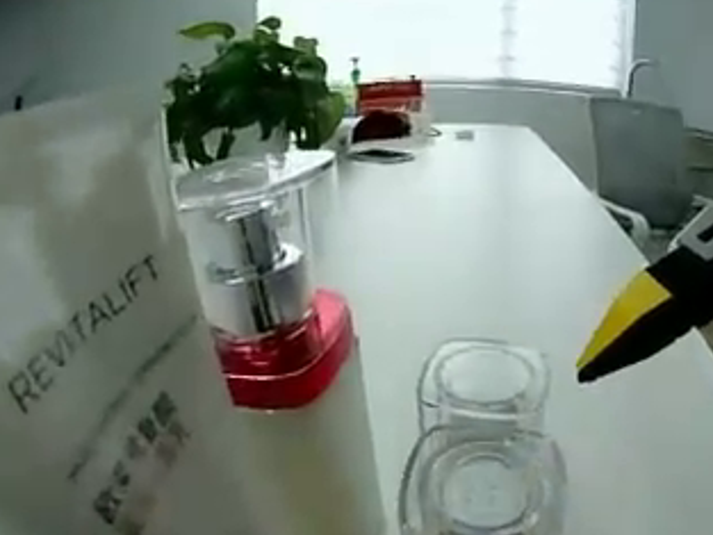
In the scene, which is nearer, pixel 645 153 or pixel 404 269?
pixel 404 269

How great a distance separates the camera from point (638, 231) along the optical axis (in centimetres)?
116.0

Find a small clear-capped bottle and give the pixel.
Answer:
(479, 513)

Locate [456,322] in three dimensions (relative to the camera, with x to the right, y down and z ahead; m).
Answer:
(0.077, 0.042, 0.365)

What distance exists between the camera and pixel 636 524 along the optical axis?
0.560ft

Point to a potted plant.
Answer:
(247, 83)

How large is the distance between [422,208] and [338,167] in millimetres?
388

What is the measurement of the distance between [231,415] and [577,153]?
7.890 feet

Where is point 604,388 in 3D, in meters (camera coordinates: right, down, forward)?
(0.156, 0.074, 0.268)

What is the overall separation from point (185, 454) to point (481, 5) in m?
2.419

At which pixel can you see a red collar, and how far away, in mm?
[285, 363], 103 mm

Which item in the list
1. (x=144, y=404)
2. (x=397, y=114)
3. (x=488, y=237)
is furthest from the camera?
(x=397, y=114)

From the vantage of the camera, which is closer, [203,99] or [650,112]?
[203,99]

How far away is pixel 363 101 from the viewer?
4.908ft

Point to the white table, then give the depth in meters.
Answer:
[673,456], 0.204 meters

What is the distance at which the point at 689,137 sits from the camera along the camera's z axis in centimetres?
169.6

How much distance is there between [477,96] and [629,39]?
79.9 centimetres

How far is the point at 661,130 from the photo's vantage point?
146.2 cm

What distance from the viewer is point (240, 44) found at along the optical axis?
31.87 inches

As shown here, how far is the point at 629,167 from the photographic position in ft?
4.716

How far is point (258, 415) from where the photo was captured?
0.102 meters

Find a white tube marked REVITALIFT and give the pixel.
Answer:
[58,367]
